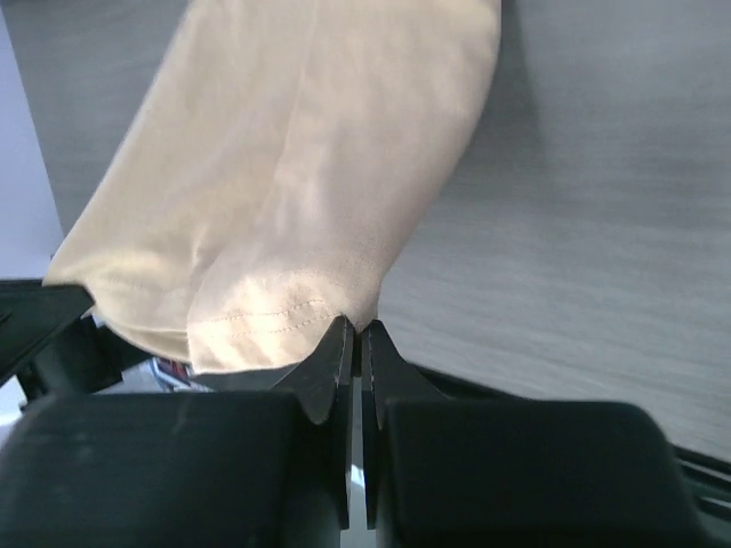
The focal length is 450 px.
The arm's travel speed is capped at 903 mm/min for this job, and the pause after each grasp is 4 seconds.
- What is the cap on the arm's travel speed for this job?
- 903 mm/min.
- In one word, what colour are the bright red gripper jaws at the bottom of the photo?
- Black.
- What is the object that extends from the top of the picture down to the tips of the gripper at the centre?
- It is a piece of fabric with a stitched hem.
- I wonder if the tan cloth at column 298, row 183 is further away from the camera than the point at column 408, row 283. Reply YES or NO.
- NO
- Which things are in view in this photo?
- The photo shows a light-coloured cloth, a dark gripper, a grey surface and some dark objects at the left edge.
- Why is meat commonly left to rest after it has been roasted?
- Resting allows the juices to redistribute, so that the meat stays moist when it is carved.
